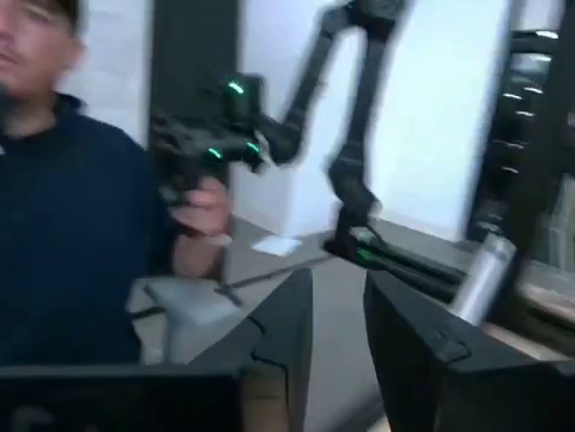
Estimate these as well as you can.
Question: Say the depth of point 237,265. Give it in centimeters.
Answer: 250.8cm

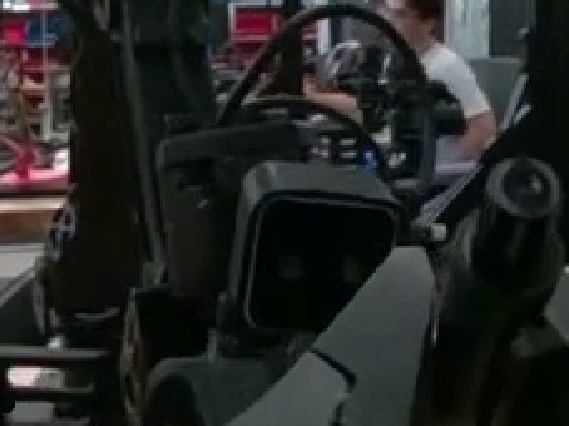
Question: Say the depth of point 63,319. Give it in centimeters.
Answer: 61.0cm

